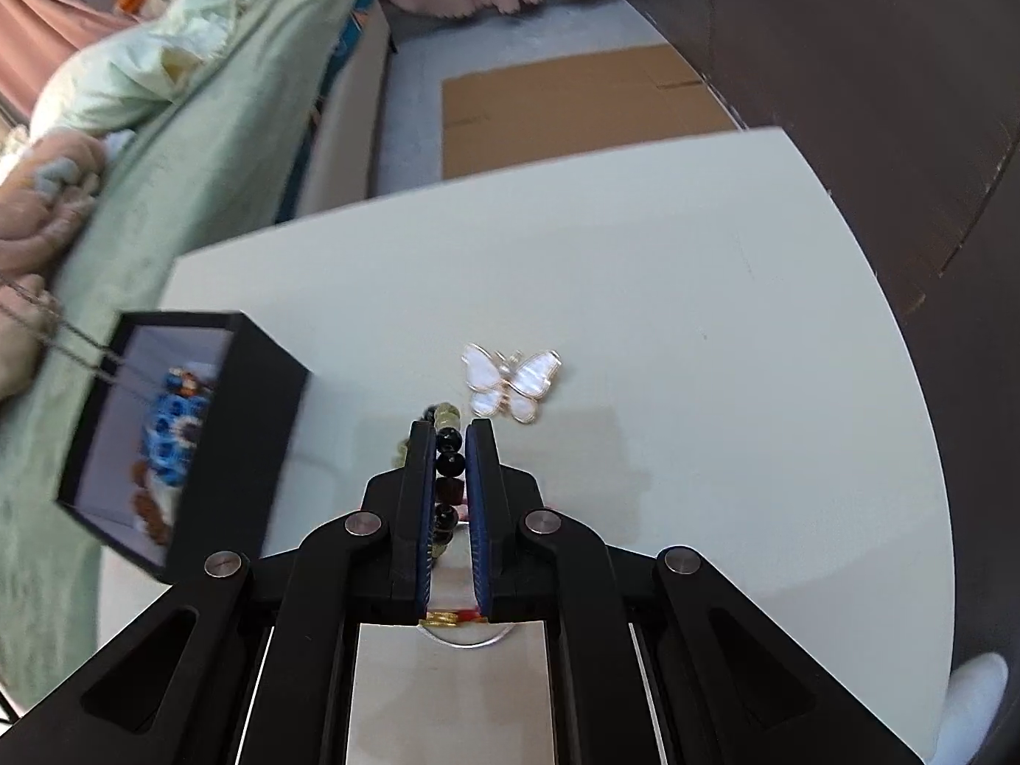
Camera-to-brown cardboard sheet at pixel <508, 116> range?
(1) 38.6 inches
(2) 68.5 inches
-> (1)
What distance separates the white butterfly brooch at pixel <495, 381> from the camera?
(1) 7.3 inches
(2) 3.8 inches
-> (1)
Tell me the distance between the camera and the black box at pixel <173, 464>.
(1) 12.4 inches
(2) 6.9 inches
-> (2)
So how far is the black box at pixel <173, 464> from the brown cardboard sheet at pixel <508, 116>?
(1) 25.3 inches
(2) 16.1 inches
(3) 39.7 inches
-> (3)
